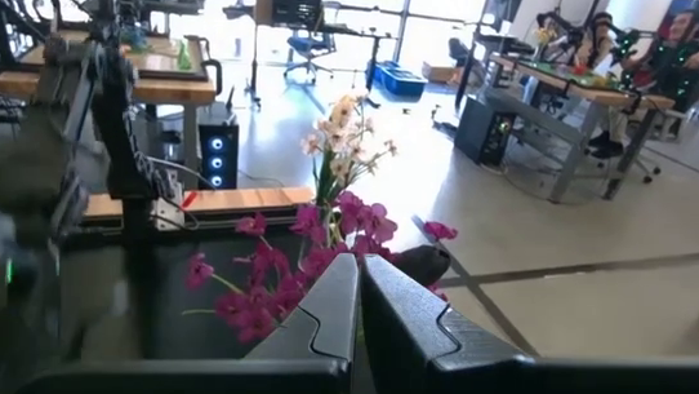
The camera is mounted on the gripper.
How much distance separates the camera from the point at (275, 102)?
4497 millimeters

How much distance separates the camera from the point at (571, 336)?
2035 millimeters

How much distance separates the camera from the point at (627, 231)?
3111 millimeters

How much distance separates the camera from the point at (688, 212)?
3555 millimeters

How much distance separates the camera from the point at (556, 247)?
2772 millimeters

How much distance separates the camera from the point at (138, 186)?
732 millimeters

